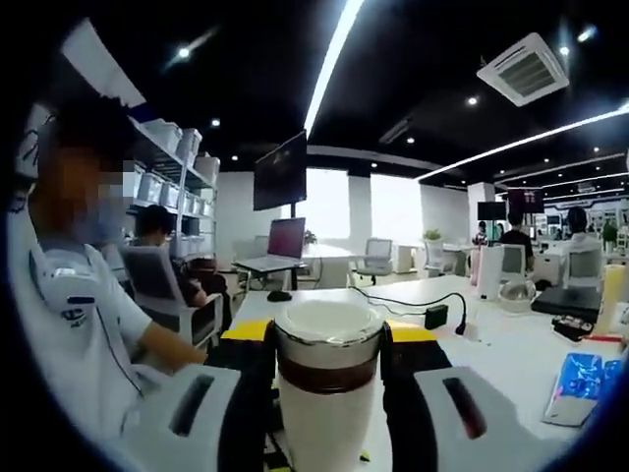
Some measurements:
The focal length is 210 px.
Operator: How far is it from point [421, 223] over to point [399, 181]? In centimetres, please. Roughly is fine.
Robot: roughly 131 centimetres
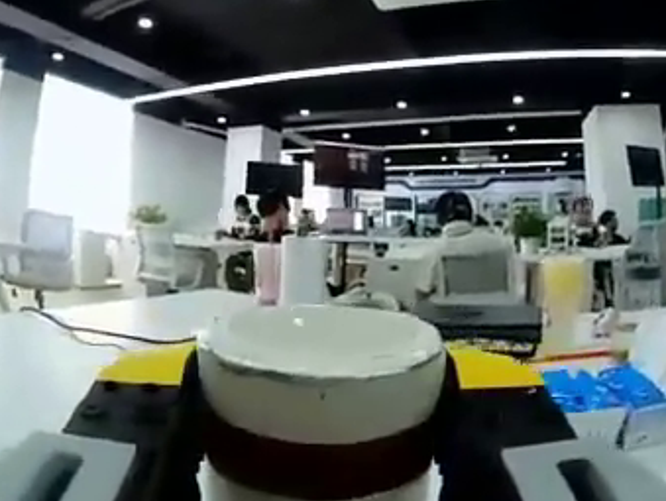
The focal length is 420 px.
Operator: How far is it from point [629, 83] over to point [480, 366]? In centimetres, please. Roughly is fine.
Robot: roughly 580 centimetres
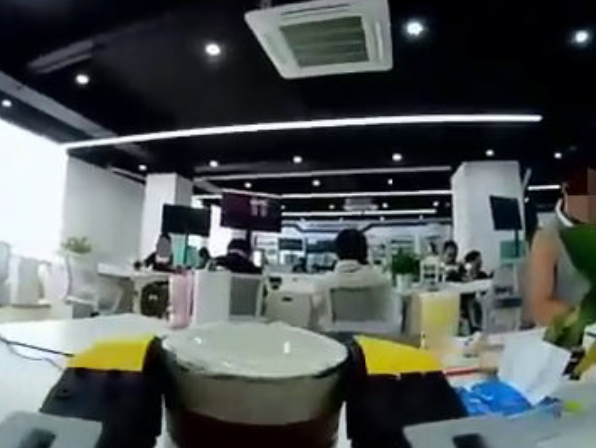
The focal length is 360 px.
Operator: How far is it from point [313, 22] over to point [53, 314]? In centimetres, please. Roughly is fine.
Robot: roughly 410 centimetres
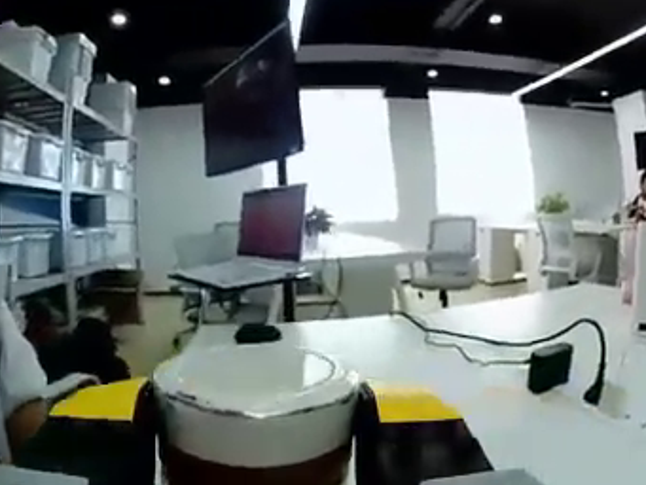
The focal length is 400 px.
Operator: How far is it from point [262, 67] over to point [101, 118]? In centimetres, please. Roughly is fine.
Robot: roughly 216 centimetres
